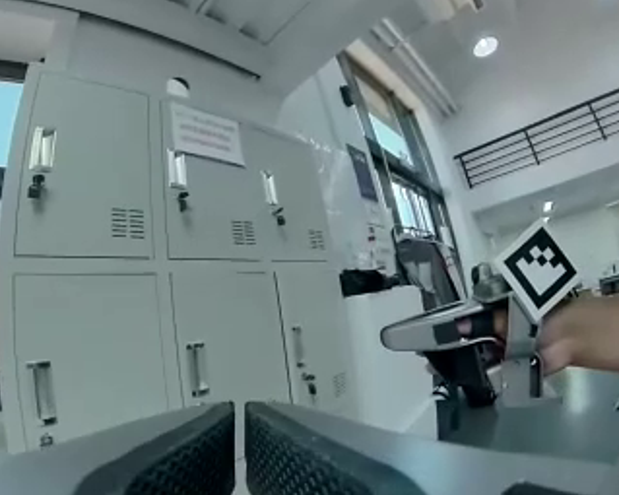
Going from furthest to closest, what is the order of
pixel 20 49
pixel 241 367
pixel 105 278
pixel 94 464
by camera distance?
1. pixel 20 49
2. pixel 241 367
3. pixel 105 278
4. pixel 94 464

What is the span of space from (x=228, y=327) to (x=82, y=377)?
32.8 cm

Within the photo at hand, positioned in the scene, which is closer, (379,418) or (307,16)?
(379,418)

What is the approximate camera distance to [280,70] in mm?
1826

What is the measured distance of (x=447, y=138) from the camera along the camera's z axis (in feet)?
22.702

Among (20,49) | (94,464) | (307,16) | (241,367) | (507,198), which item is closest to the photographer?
(94,464)

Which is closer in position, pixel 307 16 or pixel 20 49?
pixel 20 49

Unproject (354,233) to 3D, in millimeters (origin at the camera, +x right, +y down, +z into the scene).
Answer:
(212, -65, 1417)

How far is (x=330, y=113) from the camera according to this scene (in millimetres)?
2508

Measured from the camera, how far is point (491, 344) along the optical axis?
0.272 metres

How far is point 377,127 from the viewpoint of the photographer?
438.7 centimetres

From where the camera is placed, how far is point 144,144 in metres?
0.588

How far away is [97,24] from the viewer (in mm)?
1034

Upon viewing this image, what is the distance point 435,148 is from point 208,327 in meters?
6.880

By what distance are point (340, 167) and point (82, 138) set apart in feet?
3.926

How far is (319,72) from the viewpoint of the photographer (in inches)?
103.48

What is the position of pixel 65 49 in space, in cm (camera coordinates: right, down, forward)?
(-99.7, -90.4, 85.5)

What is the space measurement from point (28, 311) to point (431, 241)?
2.806 metres

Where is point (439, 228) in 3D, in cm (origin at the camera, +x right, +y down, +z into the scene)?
(232.6, -35.2, 525.6)

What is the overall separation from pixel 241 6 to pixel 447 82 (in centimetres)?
662.2

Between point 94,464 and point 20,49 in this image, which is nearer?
point 94,464

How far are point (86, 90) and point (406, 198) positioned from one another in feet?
13.905

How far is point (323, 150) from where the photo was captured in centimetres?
137.2
